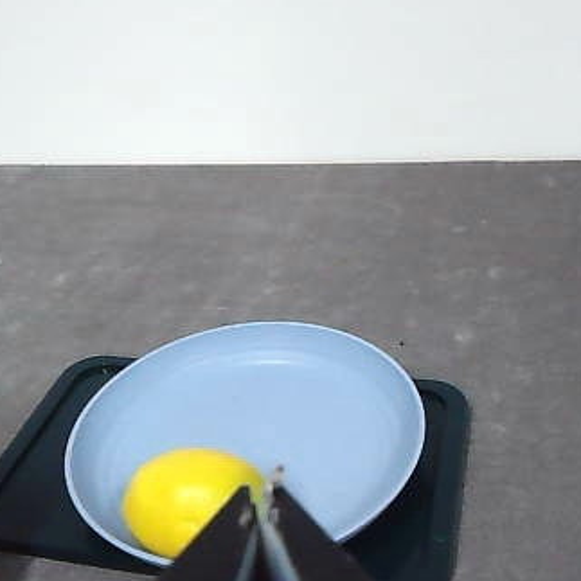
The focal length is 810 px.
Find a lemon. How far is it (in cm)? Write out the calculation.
Location: (184, 497)
Edges: (131, 532), (233, 455)
Size in pixels = √((233 − 131)² + (532 − 455)²) = 128 px
Physical size ≈ 6.0 cm
Depth = focal length × physical size ÷ size in pixels = 810 × 6.0 ÷ 128 = 38.0 cm
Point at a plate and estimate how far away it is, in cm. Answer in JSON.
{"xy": [283, 396], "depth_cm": 49.8}
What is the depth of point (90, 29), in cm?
78.9
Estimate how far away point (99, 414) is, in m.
0.48
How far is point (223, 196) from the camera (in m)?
0.77
